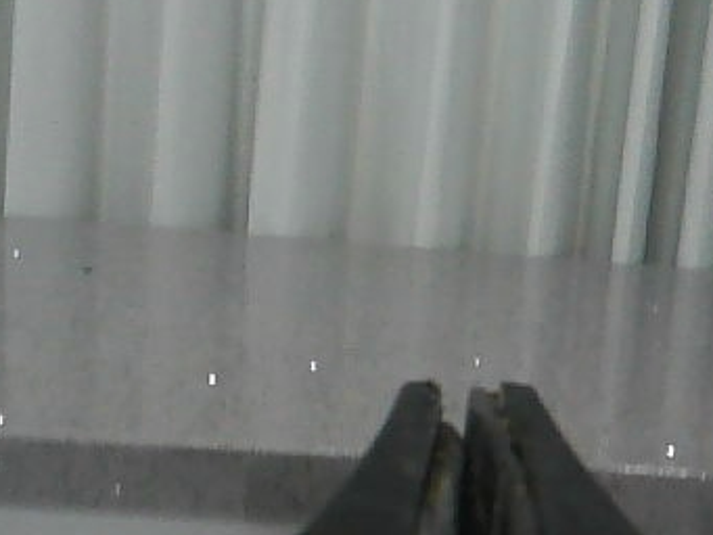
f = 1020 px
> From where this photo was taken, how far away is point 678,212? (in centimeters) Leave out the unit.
119.7
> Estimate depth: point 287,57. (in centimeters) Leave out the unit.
116.8
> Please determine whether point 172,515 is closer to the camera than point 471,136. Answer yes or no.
Yes.
